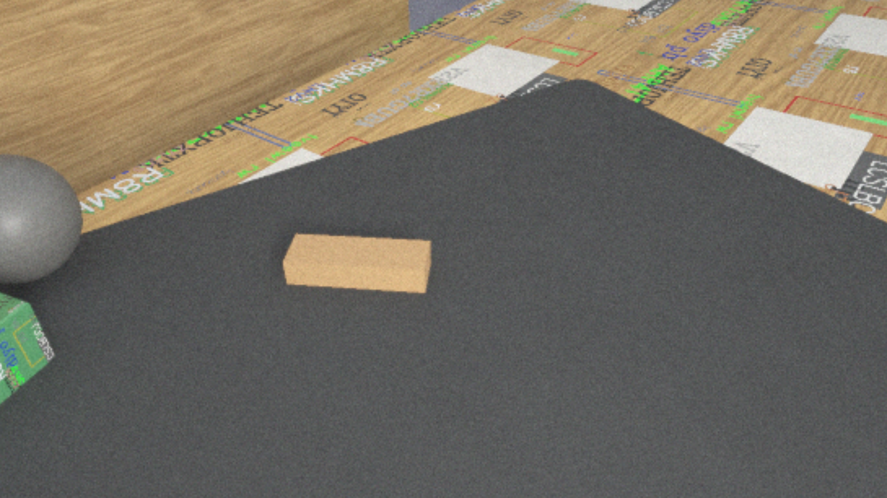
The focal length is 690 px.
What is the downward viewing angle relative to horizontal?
About 37 degrees.
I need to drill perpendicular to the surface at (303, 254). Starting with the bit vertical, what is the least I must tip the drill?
About 1 degree.
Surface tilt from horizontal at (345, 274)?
About 88 degrees.
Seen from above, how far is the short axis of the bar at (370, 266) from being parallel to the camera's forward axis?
About 6 degrees.
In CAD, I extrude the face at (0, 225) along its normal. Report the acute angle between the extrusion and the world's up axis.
About 64 degrees.
